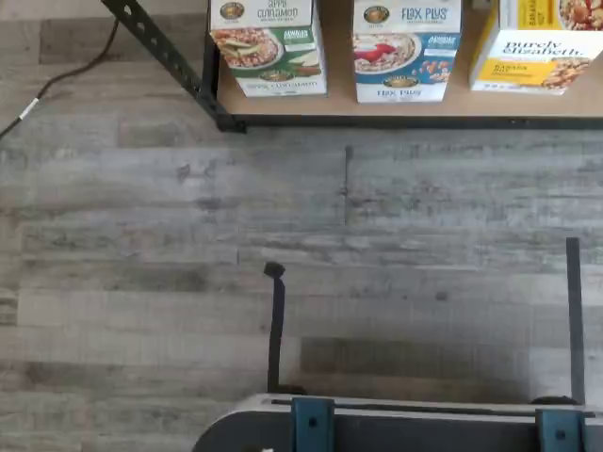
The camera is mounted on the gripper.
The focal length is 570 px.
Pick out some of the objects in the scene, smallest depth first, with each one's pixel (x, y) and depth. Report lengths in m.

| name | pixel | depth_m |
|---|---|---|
| yellow oatmeal box | [530, 46] | 0.679 |
| blue oatmeal box | [404, 50] | 0.693 |
| green oatmeal box | [270, 48] | 0.716 |

